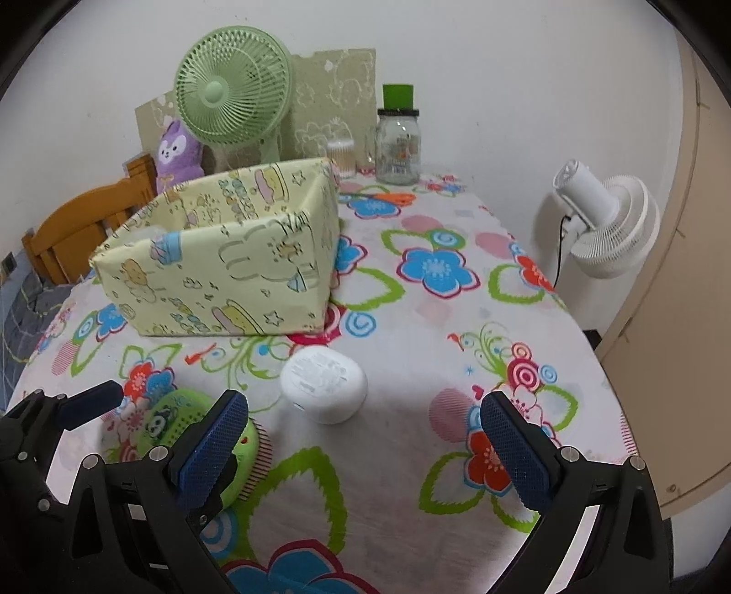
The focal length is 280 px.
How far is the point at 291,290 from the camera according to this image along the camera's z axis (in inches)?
6.99

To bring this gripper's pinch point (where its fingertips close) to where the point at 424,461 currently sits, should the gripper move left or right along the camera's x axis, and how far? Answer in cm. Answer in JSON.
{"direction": "right", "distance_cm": 3.3}

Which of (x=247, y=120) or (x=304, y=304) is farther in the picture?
(x=247, y=120)

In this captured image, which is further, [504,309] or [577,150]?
[577,150]

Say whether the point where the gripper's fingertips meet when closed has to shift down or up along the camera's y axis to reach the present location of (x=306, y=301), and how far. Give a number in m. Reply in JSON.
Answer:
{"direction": "up", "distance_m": 0.044}

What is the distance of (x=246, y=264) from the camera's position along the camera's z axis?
16.0cm

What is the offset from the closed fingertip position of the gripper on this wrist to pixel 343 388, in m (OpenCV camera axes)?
(-0.013, 0.006, 0.028)

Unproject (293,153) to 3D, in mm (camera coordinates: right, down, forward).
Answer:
(-155, -357, 544)

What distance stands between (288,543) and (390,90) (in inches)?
21.68

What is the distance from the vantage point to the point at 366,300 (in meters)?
0.239

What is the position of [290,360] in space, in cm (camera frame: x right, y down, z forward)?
(-4.6, 3.0, 17.2)

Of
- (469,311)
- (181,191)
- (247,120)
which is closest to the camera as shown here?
(469,311)

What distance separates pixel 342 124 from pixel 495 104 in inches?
13.95

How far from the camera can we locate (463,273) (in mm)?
264

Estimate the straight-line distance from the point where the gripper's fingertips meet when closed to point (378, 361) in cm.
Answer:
6.5

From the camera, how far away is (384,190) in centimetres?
44.3

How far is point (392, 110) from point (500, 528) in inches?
20.47

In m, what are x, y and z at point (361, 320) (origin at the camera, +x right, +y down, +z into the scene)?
(-0.002, 0.006, 0.222)

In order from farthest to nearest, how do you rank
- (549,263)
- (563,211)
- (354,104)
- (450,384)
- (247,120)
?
1. (549,263)
2. (563,211)
3. (354,104)
4. (247,120)
5. (450,384)

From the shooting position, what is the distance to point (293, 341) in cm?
20.9

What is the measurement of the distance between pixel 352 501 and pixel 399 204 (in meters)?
0.380

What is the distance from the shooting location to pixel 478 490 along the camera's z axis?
0.123 metres

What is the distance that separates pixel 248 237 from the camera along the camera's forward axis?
148 millimetres

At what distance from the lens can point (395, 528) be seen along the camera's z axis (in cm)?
11.3

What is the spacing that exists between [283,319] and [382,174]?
37.4 cm

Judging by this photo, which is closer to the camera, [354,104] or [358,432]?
[358,432]

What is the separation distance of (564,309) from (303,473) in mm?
263
